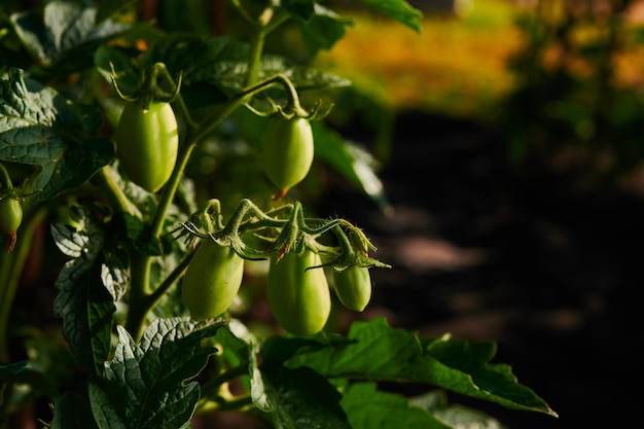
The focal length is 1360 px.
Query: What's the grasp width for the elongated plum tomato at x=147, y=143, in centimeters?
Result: 3.4 centimeters.
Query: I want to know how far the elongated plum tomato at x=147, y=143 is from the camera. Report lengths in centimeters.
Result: 73.6 centimeters.
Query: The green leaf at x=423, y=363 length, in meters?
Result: 0.160 meters.
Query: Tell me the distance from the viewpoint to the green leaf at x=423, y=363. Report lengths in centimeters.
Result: 80.2 centimeters.
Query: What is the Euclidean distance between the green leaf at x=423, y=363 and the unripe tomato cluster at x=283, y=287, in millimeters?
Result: 115 millimeters.
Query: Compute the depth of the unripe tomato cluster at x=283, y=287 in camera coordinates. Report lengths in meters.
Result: 0.735 meters.
